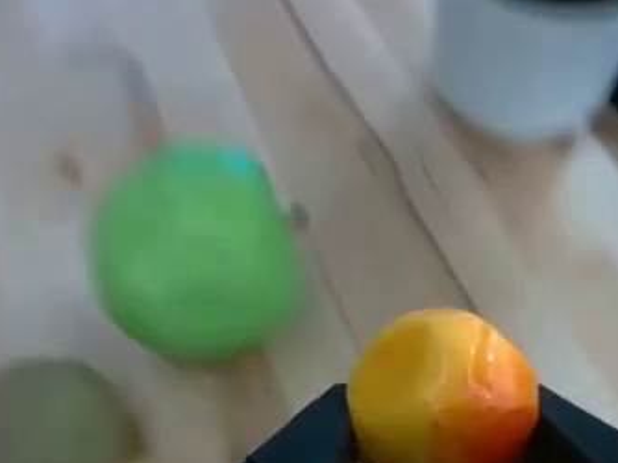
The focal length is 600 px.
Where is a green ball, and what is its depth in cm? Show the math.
Location: (195, 262)
Endpoints: (159, 152), (222, 355)
Size in the image = sqrt((222 - 159)^2 + (355 - 152)^2) = 213 px
Physical size ≈ 7.5 cm
Distance = focal length * physical size / size in the image = 600 * 7.5 / 213 = 21.1 cm
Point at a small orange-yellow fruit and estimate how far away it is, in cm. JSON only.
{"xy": [444, 380], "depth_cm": 8.9}
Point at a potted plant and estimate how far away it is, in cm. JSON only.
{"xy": [531, 37], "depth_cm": 23.9}
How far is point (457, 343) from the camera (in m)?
0.09
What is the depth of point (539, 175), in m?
0.30
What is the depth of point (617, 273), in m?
0.28
